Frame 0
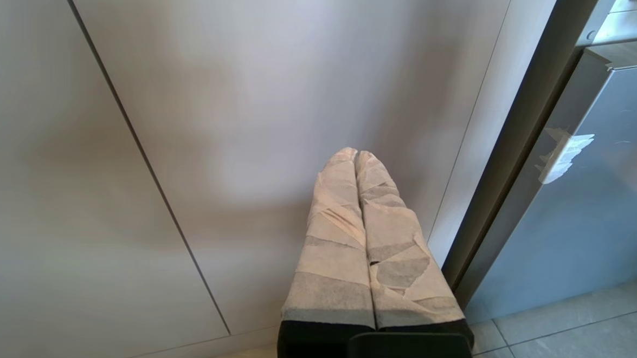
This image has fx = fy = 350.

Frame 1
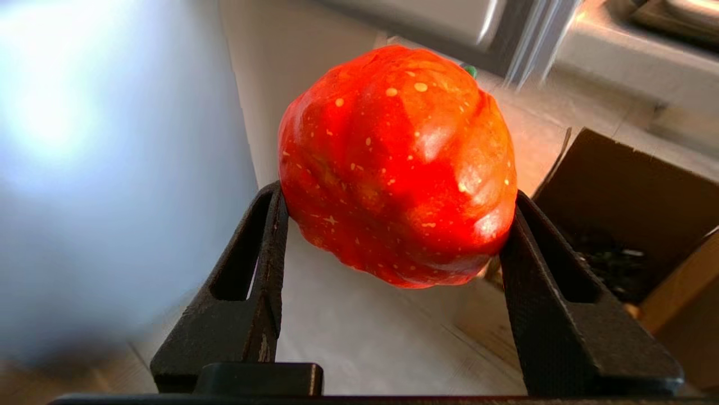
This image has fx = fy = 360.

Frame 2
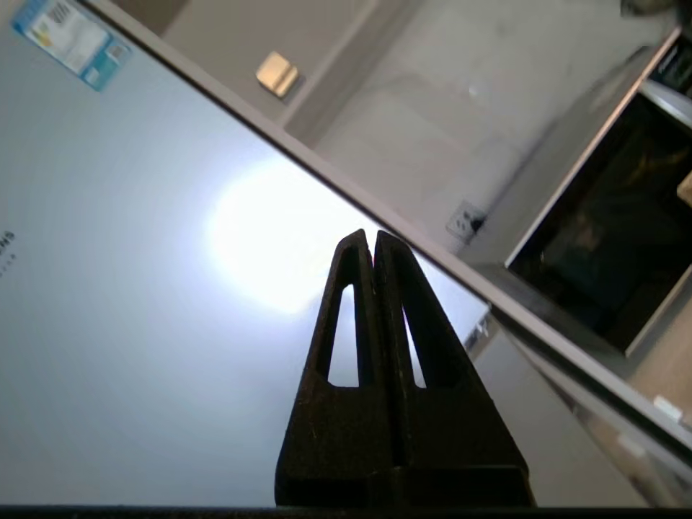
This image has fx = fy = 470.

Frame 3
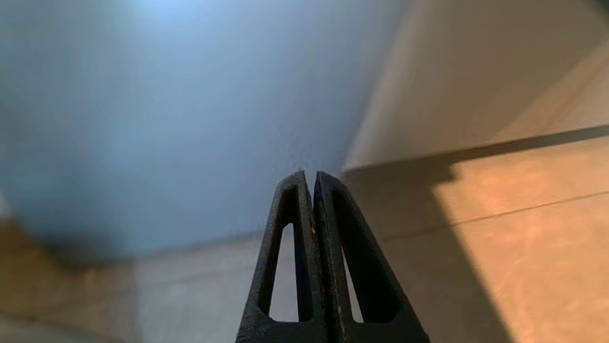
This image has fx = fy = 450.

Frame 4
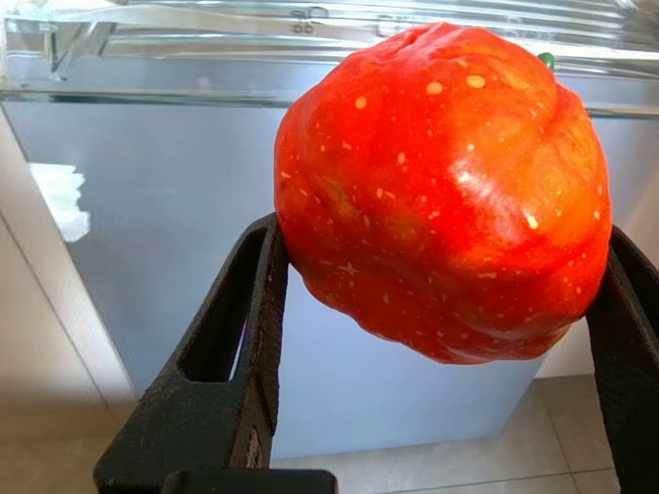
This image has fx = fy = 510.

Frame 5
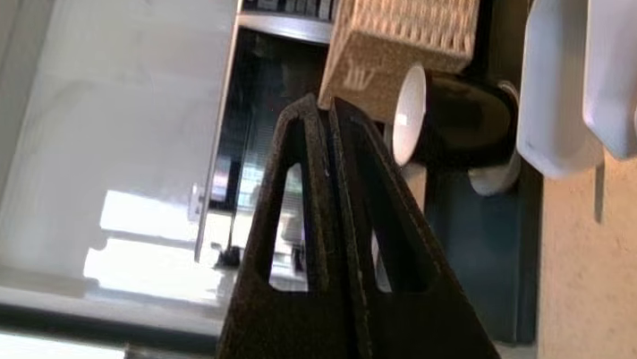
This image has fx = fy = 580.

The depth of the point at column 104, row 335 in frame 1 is 0.82 metres.
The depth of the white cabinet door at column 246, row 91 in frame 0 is 0.41 metres.
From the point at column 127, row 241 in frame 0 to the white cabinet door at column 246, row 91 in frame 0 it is 0.31 metres.
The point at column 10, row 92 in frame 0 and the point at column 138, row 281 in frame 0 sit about 0.37 metres from each other.
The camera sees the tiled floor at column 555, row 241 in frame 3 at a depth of 1.18 metres.
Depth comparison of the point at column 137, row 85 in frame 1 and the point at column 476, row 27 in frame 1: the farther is the point at column 137, row 85 in frame 1.
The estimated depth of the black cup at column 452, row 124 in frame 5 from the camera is 0.51 metres.
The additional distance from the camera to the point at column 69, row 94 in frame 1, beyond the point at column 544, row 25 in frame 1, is 0.23 metres.
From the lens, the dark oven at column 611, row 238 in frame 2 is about 0.85 metres away.
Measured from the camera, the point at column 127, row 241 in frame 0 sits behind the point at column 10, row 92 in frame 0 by 0.19 metres.
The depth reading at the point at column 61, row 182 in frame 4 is 0.47 metres.
